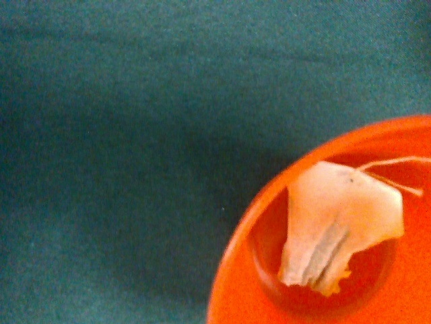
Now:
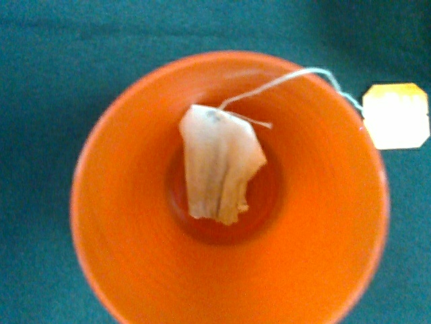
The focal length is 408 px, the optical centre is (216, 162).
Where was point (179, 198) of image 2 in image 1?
[261, 255]
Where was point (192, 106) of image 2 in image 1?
[320, 163]
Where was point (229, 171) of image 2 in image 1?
[348, 240]
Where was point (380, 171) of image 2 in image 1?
out of view
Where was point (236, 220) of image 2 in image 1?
[337, 290]
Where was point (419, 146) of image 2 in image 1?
out of view
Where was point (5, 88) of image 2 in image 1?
[57, 114]
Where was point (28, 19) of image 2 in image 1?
[88, 33]
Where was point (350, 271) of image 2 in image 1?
out of view
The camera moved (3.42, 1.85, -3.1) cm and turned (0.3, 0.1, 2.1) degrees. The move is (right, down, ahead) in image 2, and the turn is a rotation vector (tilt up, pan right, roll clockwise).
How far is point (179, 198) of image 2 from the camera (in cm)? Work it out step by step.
Match in image 1: (261, 255)
Lens distortion: small
Corrected for the turn = (261, 255) rotated by (-0.3, -0.1, -2.1) degrees = (264, 256)
Disparity in x = 264 - 179 = 85 px
Pixels from centre = 264 - 216 = 48 px
Depth = (focal length * move right - pixels from centre * move ahead) / disparity = (408 * 3.42 - 48 * (-3.1)) / 85 = (1395.36 - (-148.8)) / 85 = 1544.16 / 85 = 18.2 cm
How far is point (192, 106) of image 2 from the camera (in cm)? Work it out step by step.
Match in image 1: (320, 163)
Lens distortion: small
Corrected for the turn = (320, 163) rotated by (-0.3, -0.1, -2.1) degrees = (319, 161)
Disparity in x = 319 - 192 = 127 px
Pixels from centre = 319 - 216 = 103 px
Depth = (focal length * move right - pixels from centre * move ahead) / disparity = (408 * 3.42 - 103 * (-3.1)) / 127 = (1395.36 - (-319.3)) / 127 = 1714.66 / 127 = 13.5 cm
